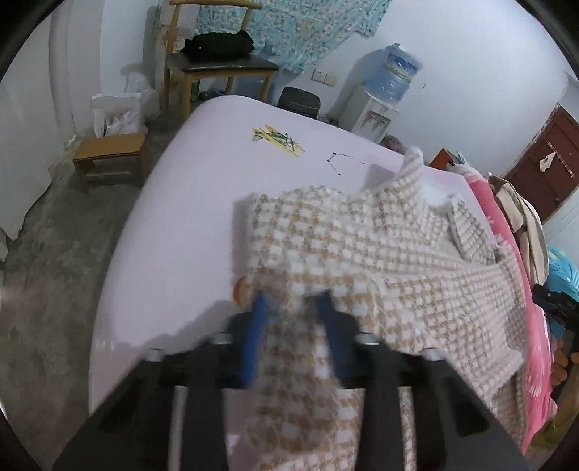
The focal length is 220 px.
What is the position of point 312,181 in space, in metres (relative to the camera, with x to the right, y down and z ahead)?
(0.024, -0.064, 0.225)

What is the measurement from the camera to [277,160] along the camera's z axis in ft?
0.73

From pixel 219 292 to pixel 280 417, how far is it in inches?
3.37

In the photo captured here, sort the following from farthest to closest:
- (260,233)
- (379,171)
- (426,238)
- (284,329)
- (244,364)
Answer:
1. (379,171)
2. (426,238)
3. (260,233)
4. (284,329)
5. (244,364)

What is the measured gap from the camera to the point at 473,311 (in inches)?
7.06

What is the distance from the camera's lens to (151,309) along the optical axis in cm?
11.8

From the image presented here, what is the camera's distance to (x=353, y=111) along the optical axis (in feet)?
4.17

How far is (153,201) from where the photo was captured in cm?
15.8

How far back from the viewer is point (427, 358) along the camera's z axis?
0.06 meters

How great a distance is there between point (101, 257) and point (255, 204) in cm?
69.7

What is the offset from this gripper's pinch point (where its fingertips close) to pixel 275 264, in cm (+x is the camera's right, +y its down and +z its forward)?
(-0.8, -2.1, 1.4)

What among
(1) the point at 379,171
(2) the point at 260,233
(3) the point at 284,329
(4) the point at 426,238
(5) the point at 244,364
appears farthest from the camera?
(1) the point at 379,171

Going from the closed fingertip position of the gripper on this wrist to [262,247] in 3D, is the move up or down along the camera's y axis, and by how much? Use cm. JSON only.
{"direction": "up", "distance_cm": 3.2}

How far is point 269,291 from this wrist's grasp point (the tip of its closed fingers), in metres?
0.01

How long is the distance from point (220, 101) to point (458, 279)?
1.288 feet

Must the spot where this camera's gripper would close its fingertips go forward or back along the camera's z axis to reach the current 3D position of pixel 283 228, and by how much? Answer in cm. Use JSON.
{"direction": "forward", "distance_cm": 2.9}

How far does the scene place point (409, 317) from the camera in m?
0.15

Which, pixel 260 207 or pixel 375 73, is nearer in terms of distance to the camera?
pixel 260 207

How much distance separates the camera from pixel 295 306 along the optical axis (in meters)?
0.12

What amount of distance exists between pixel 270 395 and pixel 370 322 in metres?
0.08

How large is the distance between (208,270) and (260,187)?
0.09 metres

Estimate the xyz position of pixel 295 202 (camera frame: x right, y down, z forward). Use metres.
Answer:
(0.005, -0.031, 0.168)

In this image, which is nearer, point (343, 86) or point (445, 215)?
point (445, 215)

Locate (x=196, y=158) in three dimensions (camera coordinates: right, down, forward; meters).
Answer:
(-0.089, -0.082, 0.192)

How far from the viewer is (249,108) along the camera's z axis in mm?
265

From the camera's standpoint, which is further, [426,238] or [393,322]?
[426,238]

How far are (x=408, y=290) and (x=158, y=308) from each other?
0.634ft
